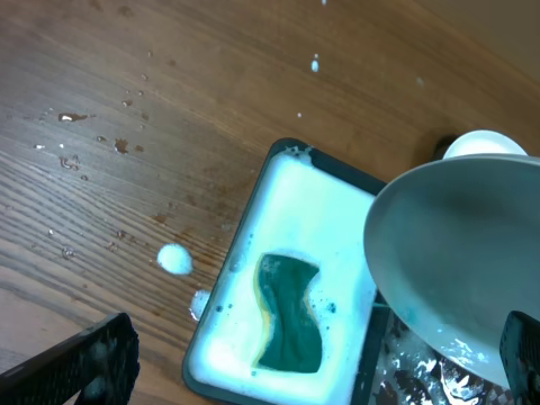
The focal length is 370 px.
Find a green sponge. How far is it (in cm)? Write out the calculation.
Position in the image: (287, 315)
Edges: (289, 257), (289, 371)
Size in pixels = 371 − 257 = 114 px
Actual size ≈ 11.9 cm
Distance from the camera = focal length × actual size / size in pixels = 370 × 11.9 / 114 = 38.6 cm
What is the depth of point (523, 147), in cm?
59.6
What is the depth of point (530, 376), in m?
0.08
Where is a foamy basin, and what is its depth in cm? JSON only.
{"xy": [286, 149], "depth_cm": 44.0}
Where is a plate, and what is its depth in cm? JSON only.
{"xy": [523, 259], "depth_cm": 21.3}
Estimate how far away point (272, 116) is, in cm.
45.2
